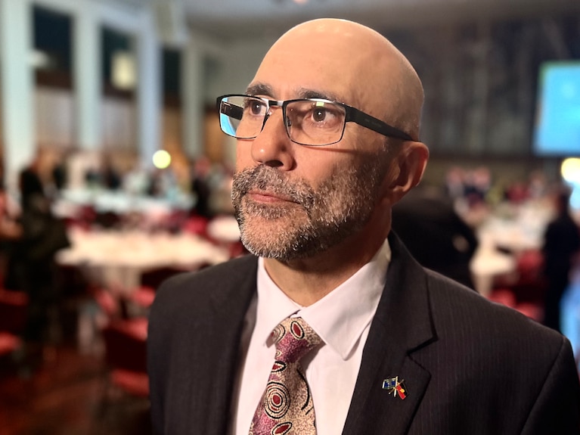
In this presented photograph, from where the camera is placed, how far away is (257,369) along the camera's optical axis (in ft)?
3.46

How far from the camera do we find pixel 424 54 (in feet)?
49.3

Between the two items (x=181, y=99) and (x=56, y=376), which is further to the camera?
(x=181, y=99)

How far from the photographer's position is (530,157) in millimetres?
14688

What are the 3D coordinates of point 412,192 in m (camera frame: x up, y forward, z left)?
(0.10, 2.14, -0.50)

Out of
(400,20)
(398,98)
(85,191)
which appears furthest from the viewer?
(400,20)

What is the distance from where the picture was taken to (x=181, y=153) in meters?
16.2

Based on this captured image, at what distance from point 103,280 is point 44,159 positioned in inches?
263

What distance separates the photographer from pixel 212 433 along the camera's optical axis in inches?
39.4

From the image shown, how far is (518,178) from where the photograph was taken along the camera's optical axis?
49.4 feet

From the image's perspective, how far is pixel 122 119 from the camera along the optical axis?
1434 cm

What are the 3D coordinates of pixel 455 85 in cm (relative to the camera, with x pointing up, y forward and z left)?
(377, 1509, -474)

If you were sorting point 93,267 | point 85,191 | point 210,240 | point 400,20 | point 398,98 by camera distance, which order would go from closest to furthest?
point 398,98, point 93,267, point 210,240, point 85,191, point 400,20

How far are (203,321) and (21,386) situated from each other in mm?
3661

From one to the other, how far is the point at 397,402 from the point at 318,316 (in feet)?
0.66

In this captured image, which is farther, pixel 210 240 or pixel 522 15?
pixel 522 15

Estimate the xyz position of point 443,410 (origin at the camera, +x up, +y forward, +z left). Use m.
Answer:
(-0.34, 0.92, -0.27)

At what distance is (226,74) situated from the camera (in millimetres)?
15623

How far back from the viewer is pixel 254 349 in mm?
1082

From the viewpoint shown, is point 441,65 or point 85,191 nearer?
point 85,191

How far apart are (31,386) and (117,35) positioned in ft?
39.7

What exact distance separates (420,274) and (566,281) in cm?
464

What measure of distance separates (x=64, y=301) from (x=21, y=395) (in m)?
1.32
